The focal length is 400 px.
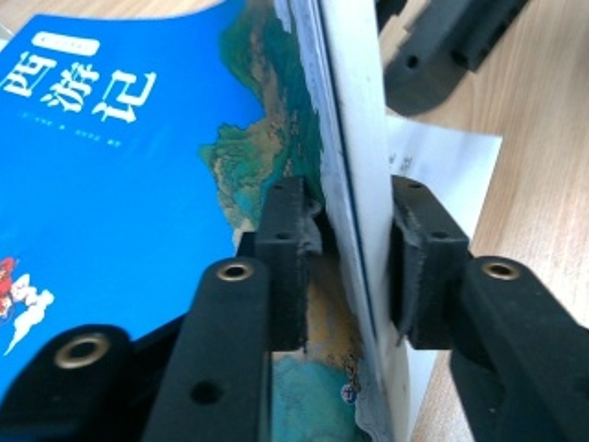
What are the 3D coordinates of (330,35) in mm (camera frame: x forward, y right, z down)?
(67, 6, -31)

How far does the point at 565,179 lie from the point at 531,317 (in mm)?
127

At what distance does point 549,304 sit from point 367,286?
0.033 meters

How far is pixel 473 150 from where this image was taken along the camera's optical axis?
0.171 metres

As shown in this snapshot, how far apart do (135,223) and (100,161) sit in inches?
1.38

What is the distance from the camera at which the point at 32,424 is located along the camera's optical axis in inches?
1.89

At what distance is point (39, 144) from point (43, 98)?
27mm

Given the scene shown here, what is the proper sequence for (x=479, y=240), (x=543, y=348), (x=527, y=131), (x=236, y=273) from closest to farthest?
(x=543, y=348) → (x=236, y=273) → (x=479, y=240) → (x=527, y=131)

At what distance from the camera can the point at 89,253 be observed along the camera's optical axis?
141 mm

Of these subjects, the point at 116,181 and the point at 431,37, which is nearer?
the point at 431,37

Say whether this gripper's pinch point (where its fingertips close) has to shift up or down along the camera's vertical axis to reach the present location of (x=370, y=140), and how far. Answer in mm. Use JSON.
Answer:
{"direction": "up", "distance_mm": 22}

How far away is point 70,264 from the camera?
5.50 inches

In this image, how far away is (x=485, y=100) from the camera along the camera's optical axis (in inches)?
7.27

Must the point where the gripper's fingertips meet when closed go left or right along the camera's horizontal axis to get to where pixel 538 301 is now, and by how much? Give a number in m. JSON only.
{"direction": "right", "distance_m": 0.024}

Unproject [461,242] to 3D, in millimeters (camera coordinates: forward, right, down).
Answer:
(74, 32, 4)

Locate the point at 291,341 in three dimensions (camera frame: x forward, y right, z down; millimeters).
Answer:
(82, 0, 25)

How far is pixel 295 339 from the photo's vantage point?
3.22 inches

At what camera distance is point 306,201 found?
0.101 meters

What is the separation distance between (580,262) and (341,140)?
119mm

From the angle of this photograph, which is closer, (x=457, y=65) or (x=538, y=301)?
(x=538, y=301)

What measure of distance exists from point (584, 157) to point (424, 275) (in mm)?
134

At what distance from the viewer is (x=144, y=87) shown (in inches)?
6.83

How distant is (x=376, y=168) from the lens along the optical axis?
0.260 feet

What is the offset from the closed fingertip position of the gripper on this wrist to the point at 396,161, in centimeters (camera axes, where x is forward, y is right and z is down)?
(6.2, 2.9, -3.3)

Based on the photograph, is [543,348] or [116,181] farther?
[116,181]

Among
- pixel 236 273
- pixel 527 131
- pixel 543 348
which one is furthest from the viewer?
pixel 527 131

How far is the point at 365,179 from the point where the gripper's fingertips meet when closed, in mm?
37
